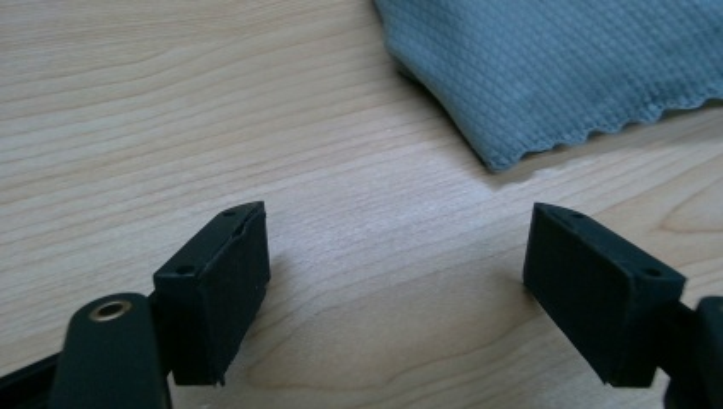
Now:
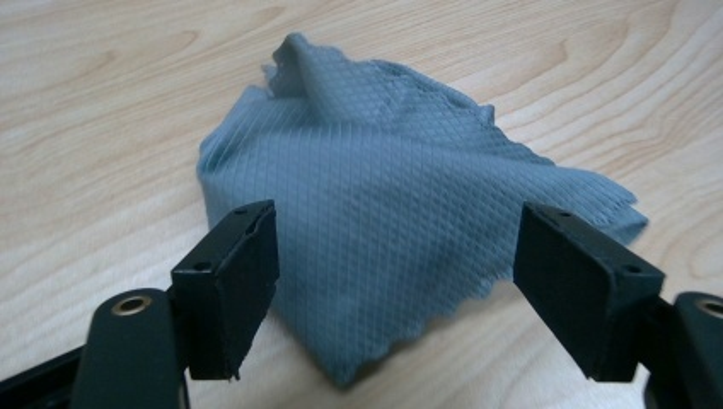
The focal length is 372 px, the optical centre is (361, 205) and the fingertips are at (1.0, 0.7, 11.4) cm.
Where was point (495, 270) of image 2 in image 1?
[665, 97]
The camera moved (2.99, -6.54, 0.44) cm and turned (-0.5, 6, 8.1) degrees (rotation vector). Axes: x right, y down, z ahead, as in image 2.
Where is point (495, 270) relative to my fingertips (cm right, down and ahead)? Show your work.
Same point in image 1: (665, 97)
Lens distortion: small
Without the rotation = (665, 97) rotated by (0.5, -6, -8.1) degrees = (589, 65)
Shift in y = 65 - 270 = -205 px
Pixels from centre = 65 - 205 = -140 px
Depth = (focal length · move down - pixels from centre · move ahead) / shift = (372 · (-6.54) - (-140) · 0.44) / (-205) = (-2432.88 - (-61.6)) / (-205) = -2371.28 / (-205) = 11.6 cm
Right of the camera = (x - centre x) · depth / focal length = (495 - 361) · 11.6 / 372 = 4.2 cm
Down from the camera = (y - centre y) · depth / focal length = (270 - 205) · 11.6 / 372 = 2.0 cm
Offset = (right, down, depth) - fingertips = (4.2, 2.0, 11.6) - (1.0, 0.7, 11.4) = (3.2, 1.3, 0.2) cm
Would closing now pinch that exact spot? maybe
